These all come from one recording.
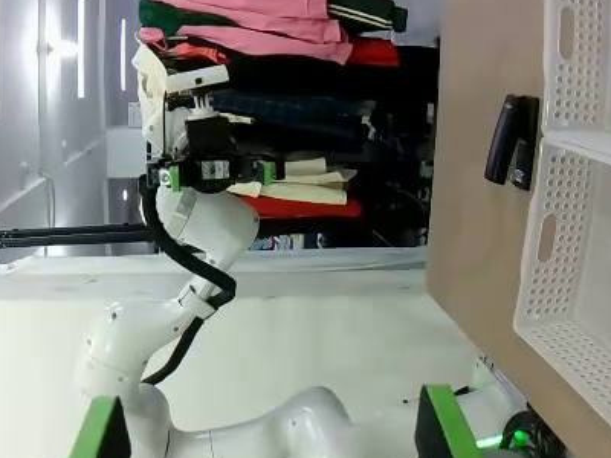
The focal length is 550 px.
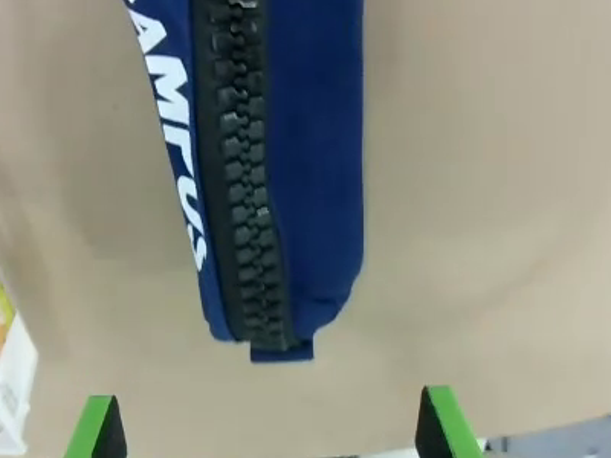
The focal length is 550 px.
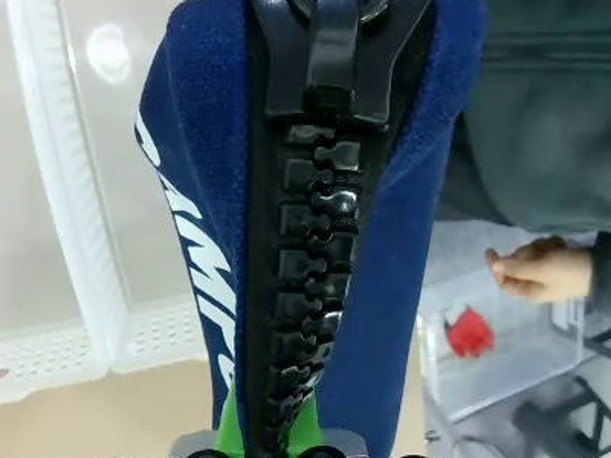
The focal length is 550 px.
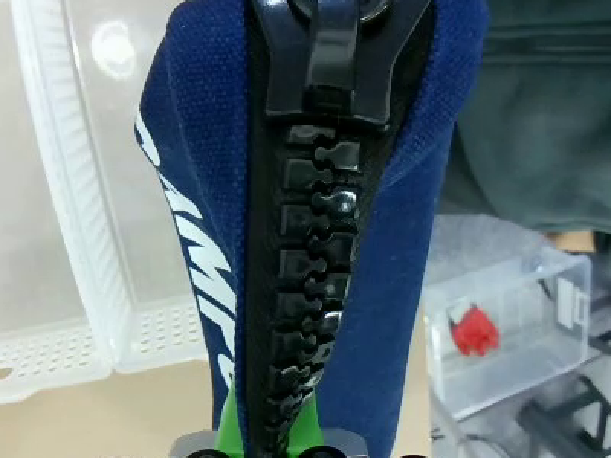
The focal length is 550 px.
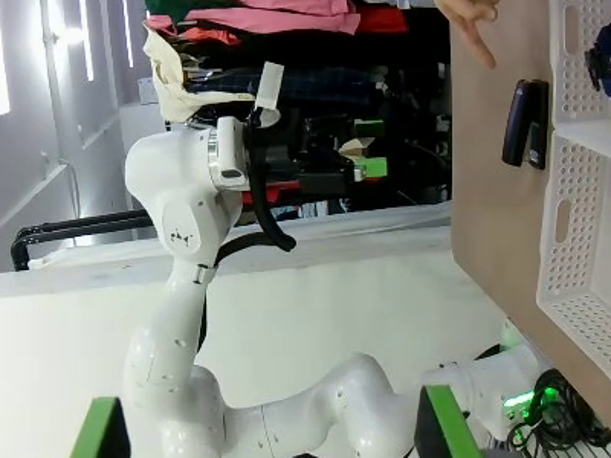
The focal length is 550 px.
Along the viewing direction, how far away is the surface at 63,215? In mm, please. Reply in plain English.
About 3407 mm.
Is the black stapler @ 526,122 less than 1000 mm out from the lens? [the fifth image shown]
yep
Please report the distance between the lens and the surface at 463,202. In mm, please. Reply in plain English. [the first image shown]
About 832 mm.
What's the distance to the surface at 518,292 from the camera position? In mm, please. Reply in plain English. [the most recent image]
The depth is 797 mm.
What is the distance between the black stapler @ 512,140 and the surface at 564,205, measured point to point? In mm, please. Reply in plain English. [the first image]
Approximately 136 mm.
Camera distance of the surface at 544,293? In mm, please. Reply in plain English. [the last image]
606 mm.
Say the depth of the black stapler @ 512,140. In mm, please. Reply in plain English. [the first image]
641 mm.
